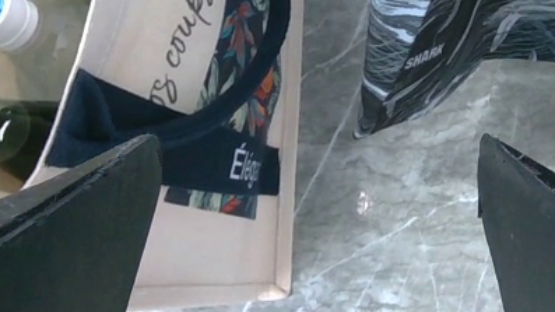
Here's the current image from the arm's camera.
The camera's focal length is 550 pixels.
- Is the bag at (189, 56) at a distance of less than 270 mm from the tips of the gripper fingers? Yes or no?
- yes
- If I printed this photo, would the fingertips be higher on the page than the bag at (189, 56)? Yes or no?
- no
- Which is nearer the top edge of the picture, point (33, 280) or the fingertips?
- the fingertips
